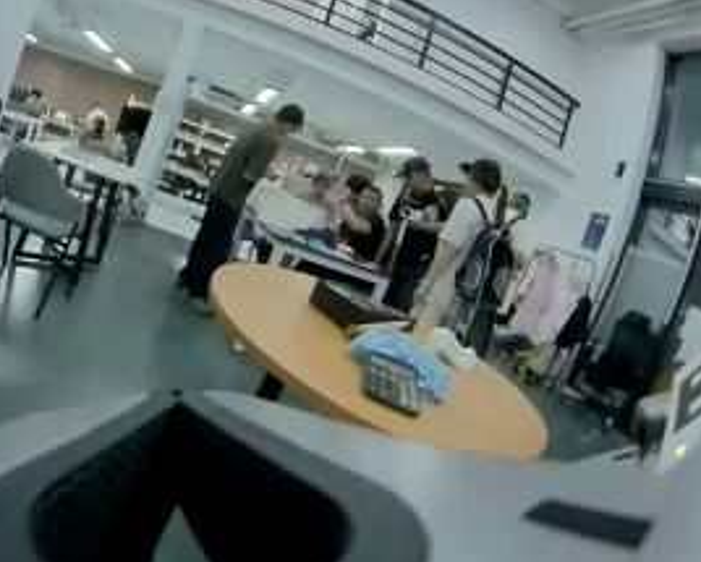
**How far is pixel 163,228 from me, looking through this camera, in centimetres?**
415.3

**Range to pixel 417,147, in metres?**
4.690

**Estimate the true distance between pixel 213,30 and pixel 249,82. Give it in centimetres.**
75.4

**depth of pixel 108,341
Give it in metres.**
1.730

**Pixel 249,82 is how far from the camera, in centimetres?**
393.2

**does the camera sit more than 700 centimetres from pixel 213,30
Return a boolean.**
False

